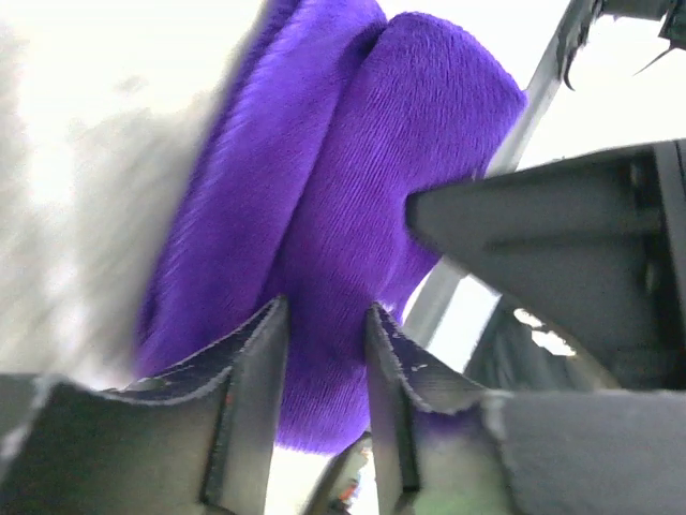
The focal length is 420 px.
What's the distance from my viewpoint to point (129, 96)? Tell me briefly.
Roughly 94 mm.

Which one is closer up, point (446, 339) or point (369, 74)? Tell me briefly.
Point (369, 74), it seems.

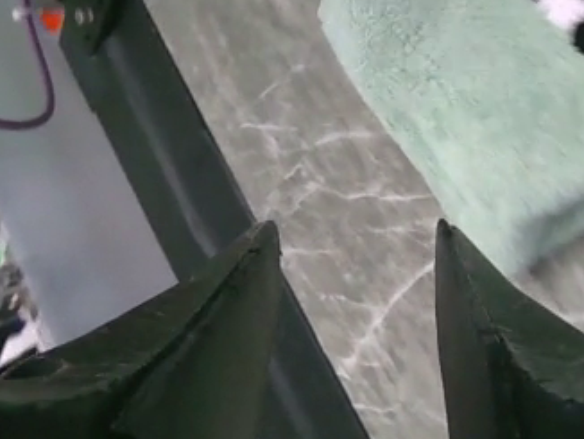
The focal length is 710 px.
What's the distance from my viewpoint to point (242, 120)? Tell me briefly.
Roughly 384 mm.

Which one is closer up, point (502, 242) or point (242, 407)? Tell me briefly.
Point (242, 407), it seems.

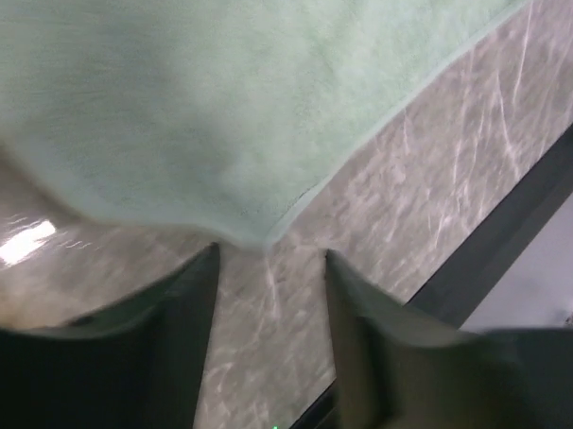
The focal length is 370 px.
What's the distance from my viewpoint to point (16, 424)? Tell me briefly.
Roughly 44 mm.

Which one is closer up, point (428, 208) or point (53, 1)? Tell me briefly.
Point (53, 1), it seems.

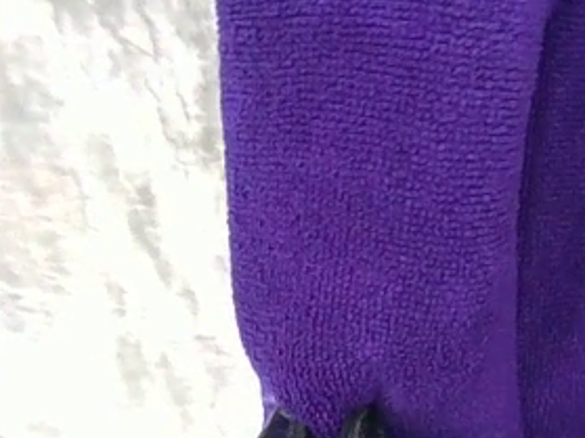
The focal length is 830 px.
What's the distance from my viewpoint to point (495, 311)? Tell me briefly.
Roughly 124 mm.

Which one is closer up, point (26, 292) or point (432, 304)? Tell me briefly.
Point (432, 304), it seems.

